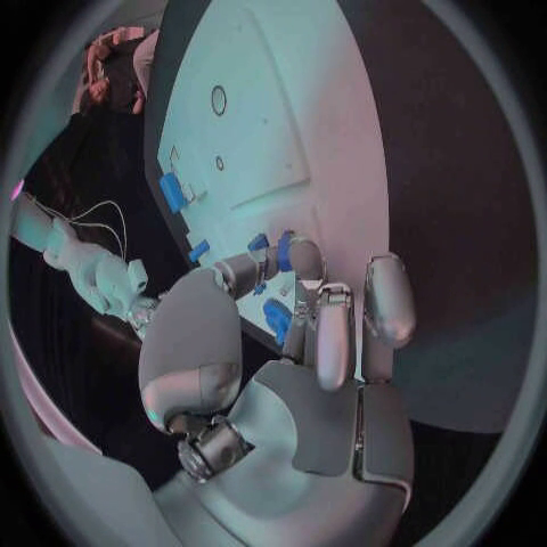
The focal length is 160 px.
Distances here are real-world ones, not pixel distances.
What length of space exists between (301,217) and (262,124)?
0.065 meters

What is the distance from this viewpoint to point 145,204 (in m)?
0.463

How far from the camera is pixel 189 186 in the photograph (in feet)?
0.585

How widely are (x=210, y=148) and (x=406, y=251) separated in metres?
0.196

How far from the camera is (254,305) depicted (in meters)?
0.308

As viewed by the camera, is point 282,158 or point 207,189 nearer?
point 282,158

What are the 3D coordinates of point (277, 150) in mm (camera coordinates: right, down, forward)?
(1, -70, 97)

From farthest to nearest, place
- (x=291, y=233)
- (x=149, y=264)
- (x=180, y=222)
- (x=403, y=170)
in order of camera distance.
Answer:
(x=149, y=264) > (x=180, y=222) > (x=291, y=233) > (x=403, y=170)

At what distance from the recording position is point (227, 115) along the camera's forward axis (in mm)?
103

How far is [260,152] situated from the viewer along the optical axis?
0.106m

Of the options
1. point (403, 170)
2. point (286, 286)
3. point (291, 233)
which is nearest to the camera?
point (403, 170)

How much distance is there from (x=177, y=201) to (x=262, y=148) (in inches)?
8.76

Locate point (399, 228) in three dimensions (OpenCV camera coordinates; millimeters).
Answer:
(82, -24, 81)

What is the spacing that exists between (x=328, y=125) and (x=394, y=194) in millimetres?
53

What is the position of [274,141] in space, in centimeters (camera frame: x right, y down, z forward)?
(-0.1, -7.5, 9.5)

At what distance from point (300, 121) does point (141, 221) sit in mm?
680

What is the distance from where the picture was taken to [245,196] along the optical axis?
0.465ft

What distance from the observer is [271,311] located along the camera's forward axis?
0.760ft

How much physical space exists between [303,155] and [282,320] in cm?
17.8

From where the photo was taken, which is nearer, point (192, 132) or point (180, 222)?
point (192, 132)

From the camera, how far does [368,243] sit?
0.099m

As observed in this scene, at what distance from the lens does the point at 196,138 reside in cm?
14.2

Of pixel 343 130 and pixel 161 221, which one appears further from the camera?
pixel 161 221
